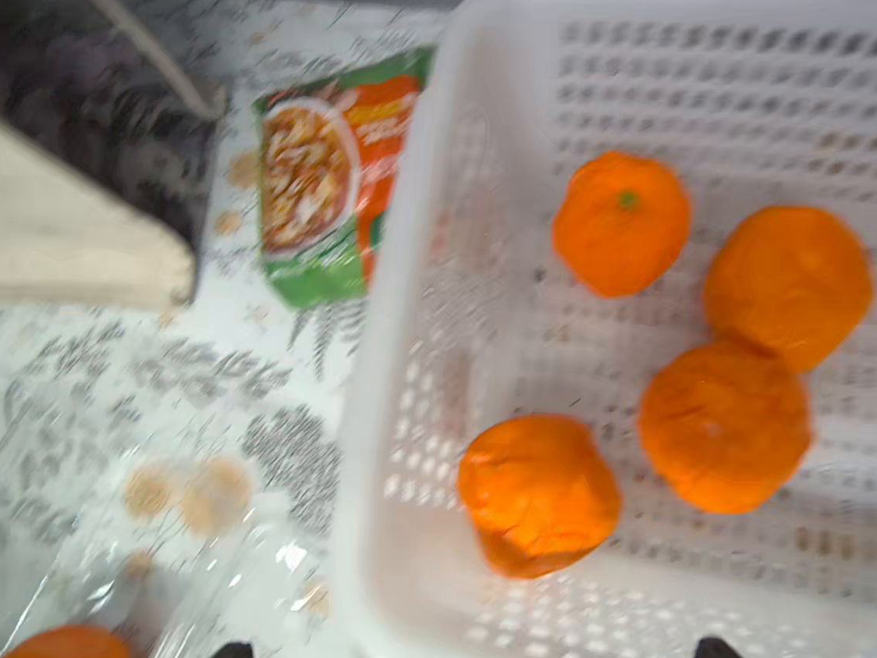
Measure the width of the orange at x=539, y=492 from the image. It's about 0.059 m across.
